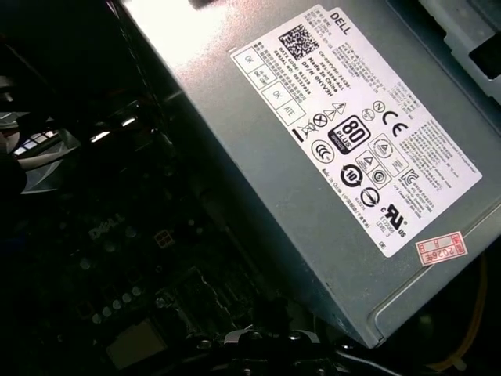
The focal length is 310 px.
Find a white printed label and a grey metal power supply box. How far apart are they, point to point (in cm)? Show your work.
White printed label: pixel (383, 153), depth ≈ 9.5 cm
Grey metal power supply box: pixel (361, 149), depth ≈ 9.5 cm
Difference across the image ≈ 0.7 cm
Depth difference = 9.5 − 9.5 = 0.0 cm
Distance = √(difference across the image² + depth difference²) = √(0.7² + 0.0²) = 0.7 cm
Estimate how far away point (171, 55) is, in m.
0.10
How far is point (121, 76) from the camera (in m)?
0.15
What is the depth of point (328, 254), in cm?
8.7
